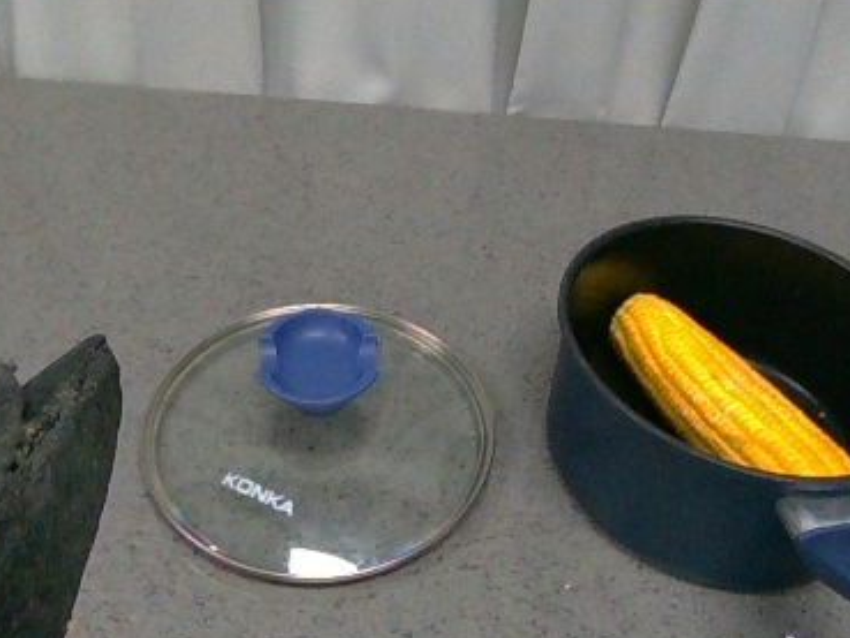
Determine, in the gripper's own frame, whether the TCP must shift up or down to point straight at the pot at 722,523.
For pointing at the pot at 722,523, the required vertical shift in the gripper's own frame is down.
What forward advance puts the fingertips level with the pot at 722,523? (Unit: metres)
The forward distance from the fingertips along the gripper's axis to the pot at 722,523 is 0.173 metres.
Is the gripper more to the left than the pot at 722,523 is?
yes
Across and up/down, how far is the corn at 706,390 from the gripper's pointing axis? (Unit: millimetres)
Aligning the claw with the corn at 706,390 in the end effector's frame takes 120 millimetres to the right and 207 millimetres down.
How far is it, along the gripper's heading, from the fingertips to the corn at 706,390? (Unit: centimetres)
The approach-axis offset between the TCP and the corn at 706,390 is 23.1 centimetres.
